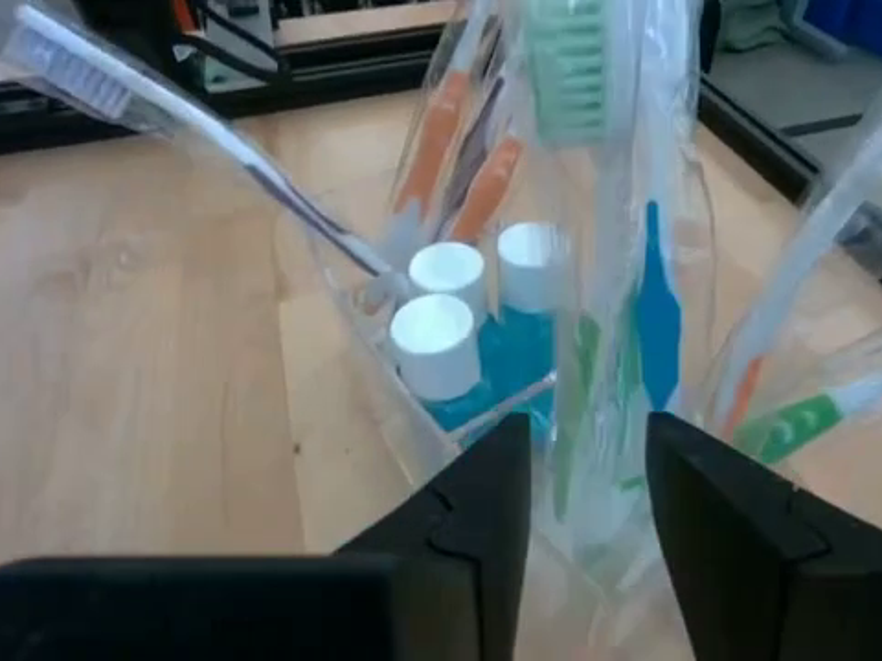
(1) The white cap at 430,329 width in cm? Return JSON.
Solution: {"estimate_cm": 2.2}
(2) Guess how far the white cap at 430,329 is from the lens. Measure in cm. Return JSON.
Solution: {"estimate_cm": 15.7}
